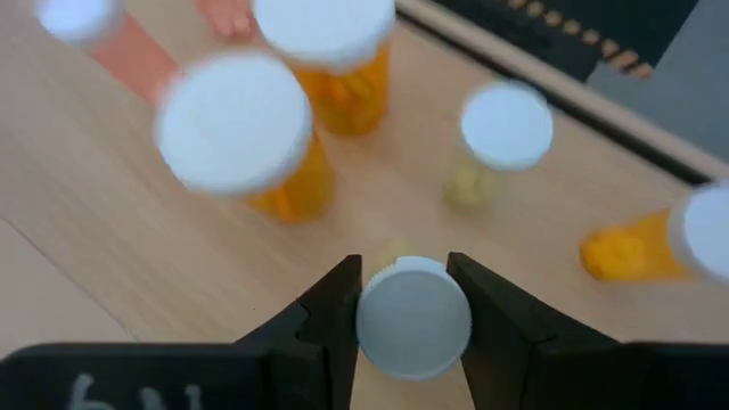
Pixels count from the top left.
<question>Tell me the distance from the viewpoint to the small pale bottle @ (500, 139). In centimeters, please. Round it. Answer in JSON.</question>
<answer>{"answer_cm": 11}</answer>
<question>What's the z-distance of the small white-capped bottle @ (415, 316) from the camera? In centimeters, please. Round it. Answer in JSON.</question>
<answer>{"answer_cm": 9}</answer>
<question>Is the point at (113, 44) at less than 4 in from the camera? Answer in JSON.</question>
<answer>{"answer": false}</answer>
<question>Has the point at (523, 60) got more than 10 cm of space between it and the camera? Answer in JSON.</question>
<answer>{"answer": true}</answer>
